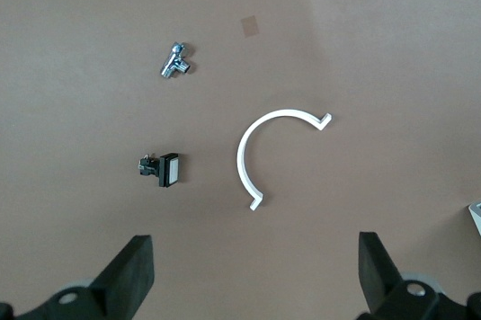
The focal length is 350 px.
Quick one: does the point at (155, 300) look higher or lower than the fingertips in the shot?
The point at (155, 300) is lower in the shot.

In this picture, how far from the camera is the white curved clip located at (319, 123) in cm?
The estimated depth of the white curved clip located at (319, 123) from the camera is 55.2 cm.

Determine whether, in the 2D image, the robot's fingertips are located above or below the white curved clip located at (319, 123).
In the 2D image, the robot's fingertips are below the white curved clip located at (319, 123).

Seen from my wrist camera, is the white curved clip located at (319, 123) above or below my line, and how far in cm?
In the tool frame, the up-or-down offset from the tool line to the white curved clip located at (319, 123) is 0.5 cm up.

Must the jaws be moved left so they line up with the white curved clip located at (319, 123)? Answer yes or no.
no

